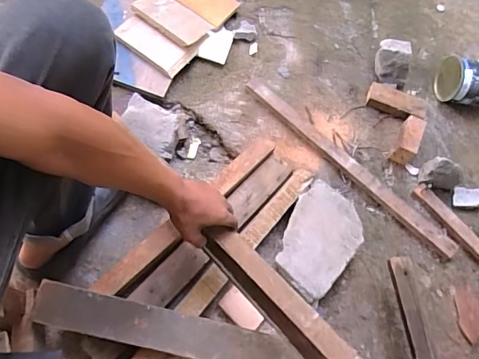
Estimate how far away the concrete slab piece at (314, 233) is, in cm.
78.0
